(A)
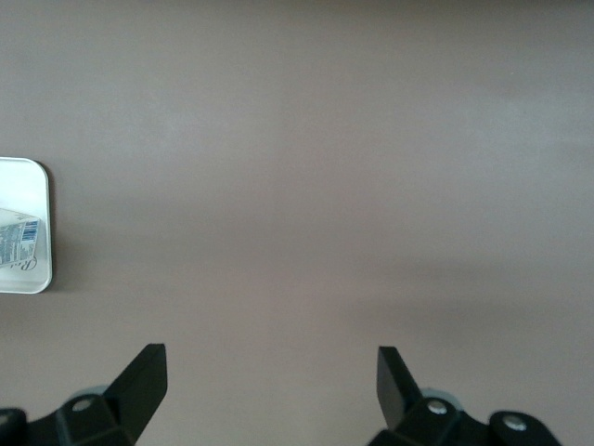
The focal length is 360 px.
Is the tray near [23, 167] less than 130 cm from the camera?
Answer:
Yes
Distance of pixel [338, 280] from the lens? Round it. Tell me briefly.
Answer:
From where the picture was taken, pixel [338, 280] is about 59 cm away.
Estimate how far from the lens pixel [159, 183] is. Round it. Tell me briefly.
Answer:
Pixel [159, 183] sits 57 cm from the camera.
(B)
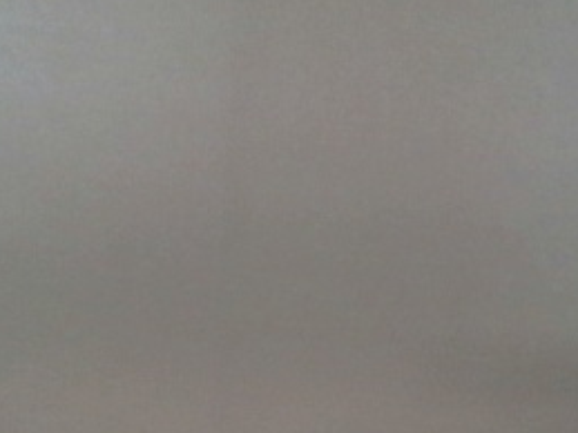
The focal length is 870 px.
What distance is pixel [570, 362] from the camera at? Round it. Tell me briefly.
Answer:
Looking through the camera, pixel [570, 362] is about 58 cm away.
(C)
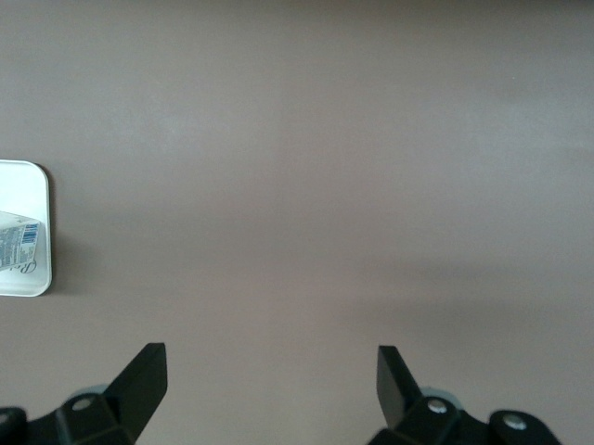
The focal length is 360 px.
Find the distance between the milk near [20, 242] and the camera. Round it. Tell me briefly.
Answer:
From the viewpoint of this photo, the milk near [20, 242] is 54 cm away.
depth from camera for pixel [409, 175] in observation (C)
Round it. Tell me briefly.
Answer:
Pixel [409, 175] in observation (C) is at a depth of 56 cm.
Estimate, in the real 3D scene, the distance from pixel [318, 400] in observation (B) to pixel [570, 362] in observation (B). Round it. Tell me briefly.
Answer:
The real-world distance between pixel [318, 400] in observation (B) and pixel [570, 362] in observation (B) is approximately 17 cm.
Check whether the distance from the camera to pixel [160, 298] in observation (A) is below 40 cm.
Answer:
No
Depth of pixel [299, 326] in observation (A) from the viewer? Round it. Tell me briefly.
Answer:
The distance between the lens and pixel [299, 326] in observation (A) is 60 cm.
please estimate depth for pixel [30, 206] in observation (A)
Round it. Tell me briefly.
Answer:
The range from the camera to pixel [30, 206] in observation (A) is 57 cm.
